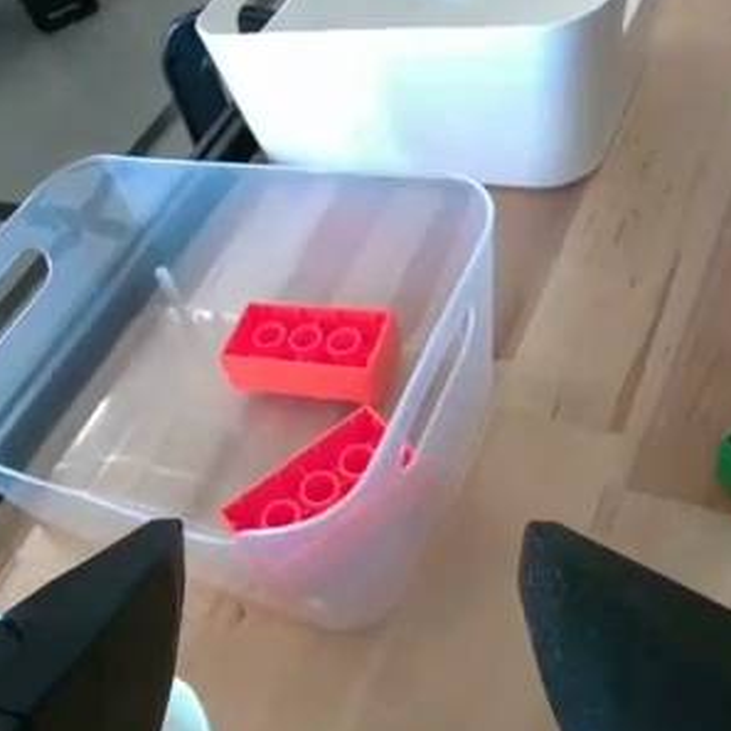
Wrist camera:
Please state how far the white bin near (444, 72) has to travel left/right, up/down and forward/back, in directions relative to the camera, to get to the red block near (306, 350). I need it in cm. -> left by 5.8 cm, down by 11.8 cm, back by 2.2 cm
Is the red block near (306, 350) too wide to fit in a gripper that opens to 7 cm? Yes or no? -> no
